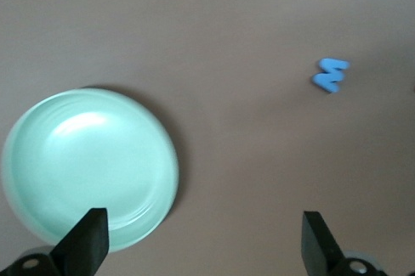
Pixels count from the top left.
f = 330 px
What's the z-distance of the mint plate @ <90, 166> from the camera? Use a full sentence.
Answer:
The mint plate @ <90, 166> is at a depth of 0.403 m.
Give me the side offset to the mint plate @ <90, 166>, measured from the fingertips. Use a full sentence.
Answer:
For the fingers to line up with the mint plate @ <90, 166>, the hand should shift 0.157 m to the left.
